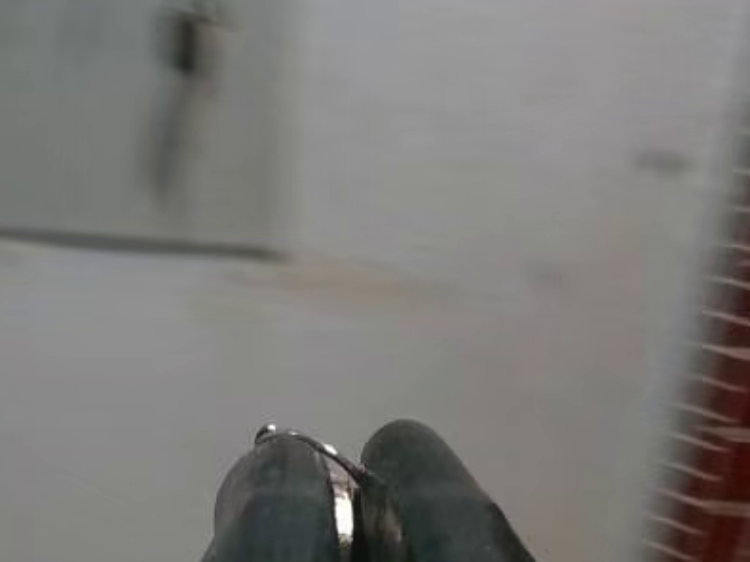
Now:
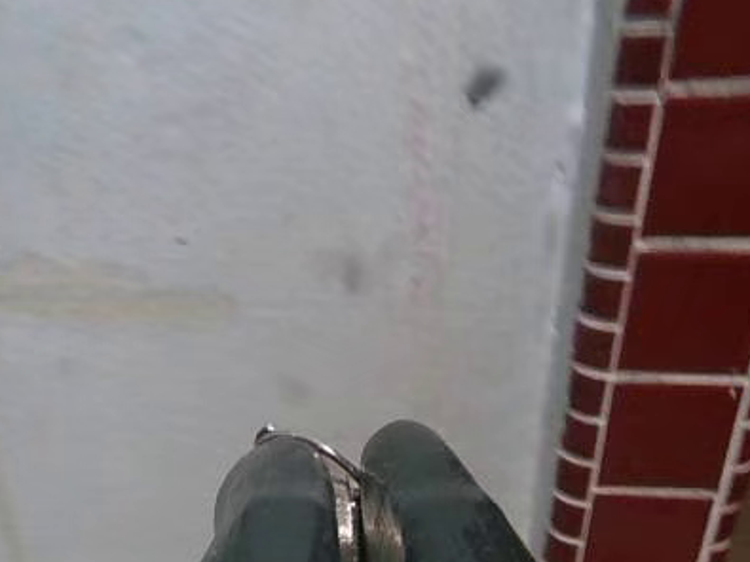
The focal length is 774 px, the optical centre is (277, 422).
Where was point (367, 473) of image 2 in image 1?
on the gripper
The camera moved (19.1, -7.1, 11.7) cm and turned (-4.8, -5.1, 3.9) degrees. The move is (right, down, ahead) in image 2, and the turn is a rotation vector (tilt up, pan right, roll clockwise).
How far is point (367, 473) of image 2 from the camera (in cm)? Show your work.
Match in image 1: it moves with the camera, so can't triangulate
Estimated depth: about 9.0 cm
